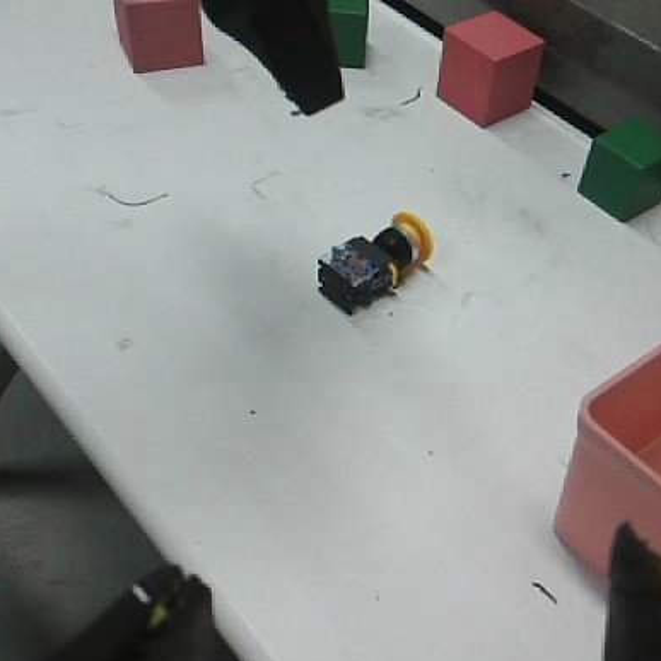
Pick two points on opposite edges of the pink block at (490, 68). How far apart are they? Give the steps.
Physical size ≈ 8.0 cm
Edge pixels: (443, 59), (536, 78)
Apparent size = √((536 - 443)² + (78 - 59)²) = 95 px
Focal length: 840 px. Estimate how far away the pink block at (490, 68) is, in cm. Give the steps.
Distance from the camera = focal length × physical size / apparent size = 840 × 8.0 / 95 = 70.7 cm
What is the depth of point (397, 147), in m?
0.68
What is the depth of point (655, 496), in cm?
37.3
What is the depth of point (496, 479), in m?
0.49
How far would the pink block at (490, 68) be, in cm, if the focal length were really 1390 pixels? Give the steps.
Distance from the camera = focal length × physical size / apparent size = 1390 × 8.0 / 95 = 117.1 cm
